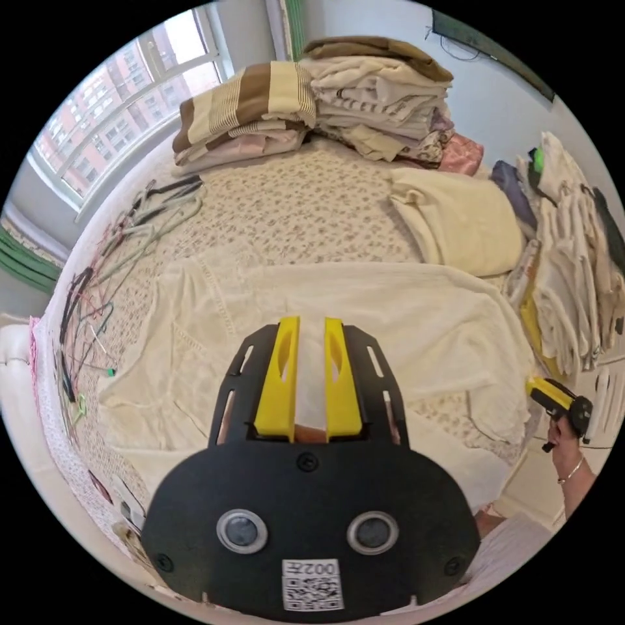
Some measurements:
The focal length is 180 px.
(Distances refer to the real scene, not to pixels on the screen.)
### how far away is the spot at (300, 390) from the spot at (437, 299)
Around 245 mm.

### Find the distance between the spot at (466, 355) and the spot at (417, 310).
Around 108 mm.

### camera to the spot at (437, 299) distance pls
Around 250 mm.

